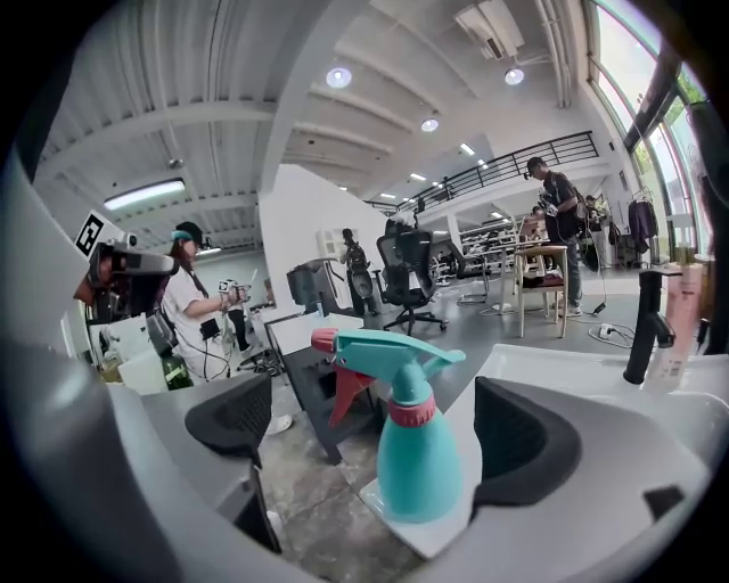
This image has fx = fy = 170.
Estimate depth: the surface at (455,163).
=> About 645.1 centimeters
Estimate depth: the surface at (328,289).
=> About 257.3 centimeters
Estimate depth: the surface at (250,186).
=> About 241.7 centimeters
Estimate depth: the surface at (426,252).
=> About 156.0 centimeters
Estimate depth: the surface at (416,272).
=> About 159.7 centimeters
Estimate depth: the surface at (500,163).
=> About 403.8 centimeters
